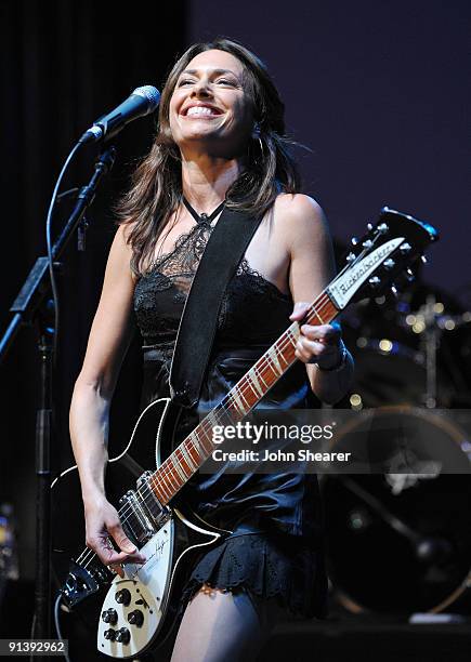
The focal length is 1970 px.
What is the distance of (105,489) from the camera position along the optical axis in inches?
181

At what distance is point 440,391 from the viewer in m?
8.84

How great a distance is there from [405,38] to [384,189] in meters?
0.76

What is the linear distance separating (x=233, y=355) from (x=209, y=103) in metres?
0.59

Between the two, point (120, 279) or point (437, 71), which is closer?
point (120, 279)

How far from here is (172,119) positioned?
4613 millimetres

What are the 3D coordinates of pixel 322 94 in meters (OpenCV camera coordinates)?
(0.31, -0.84, 7.02)

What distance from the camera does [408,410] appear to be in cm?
842

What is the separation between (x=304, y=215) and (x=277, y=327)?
251 mm

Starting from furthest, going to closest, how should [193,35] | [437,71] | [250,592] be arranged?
1. [193,35]
2. [437,71]
3. [250,592]

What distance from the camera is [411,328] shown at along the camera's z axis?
29.5ft

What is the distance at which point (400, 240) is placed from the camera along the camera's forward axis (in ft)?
12.6

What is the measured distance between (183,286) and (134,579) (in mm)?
669

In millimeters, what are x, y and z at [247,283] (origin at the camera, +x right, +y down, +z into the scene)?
(26, -102, 4293)

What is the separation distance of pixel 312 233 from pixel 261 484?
57 cm

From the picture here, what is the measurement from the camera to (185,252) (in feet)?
14.9

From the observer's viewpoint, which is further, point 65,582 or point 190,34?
point 190,34

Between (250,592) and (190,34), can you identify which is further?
(190,34)

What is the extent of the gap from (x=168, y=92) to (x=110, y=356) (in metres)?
0.66

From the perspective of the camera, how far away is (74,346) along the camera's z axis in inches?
335

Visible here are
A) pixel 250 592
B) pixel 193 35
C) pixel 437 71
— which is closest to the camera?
pixel 250 592

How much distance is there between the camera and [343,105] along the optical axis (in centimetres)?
705

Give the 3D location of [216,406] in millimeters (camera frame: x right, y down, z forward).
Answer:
(-42, 164, 4293)
